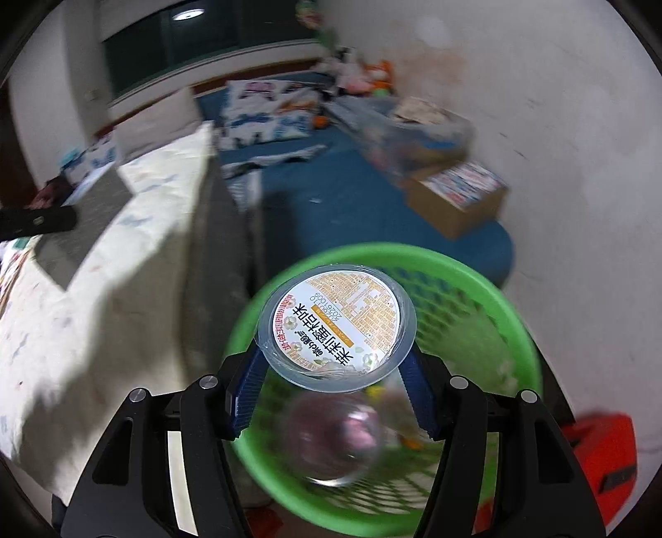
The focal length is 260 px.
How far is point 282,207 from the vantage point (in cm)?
79.9

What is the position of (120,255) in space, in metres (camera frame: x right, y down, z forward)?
(-0.266, -0.015, 0.238)

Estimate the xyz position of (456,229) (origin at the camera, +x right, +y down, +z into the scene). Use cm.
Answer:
(33.6, -10.1, 63.1)

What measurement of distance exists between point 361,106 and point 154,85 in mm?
2027

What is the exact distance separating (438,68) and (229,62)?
1.81m

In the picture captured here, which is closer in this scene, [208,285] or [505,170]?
[208,285]

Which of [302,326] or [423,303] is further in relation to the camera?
[423,303]

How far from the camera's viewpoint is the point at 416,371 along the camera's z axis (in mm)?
88

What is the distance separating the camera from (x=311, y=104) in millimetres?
1297

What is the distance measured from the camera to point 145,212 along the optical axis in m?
0.30

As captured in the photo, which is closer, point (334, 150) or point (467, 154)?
point (467, 154)

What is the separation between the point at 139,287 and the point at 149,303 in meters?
0.03

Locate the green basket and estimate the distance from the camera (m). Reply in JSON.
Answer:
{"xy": [497, 299], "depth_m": 0.212}

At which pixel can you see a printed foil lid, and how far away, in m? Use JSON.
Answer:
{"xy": [336, 326], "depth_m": 0.110}

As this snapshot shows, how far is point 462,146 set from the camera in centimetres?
72.0

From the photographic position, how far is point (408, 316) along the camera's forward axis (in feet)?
0.35

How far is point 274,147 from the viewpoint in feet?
3.90

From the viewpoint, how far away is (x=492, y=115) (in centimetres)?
58.1

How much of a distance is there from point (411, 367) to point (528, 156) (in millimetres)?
760
